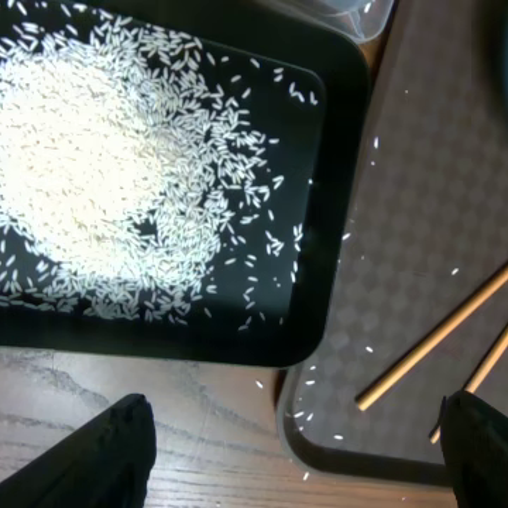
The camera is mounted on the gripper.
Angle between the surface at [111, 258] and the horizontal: 0 deg
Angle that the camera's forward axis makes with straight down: 14 deg
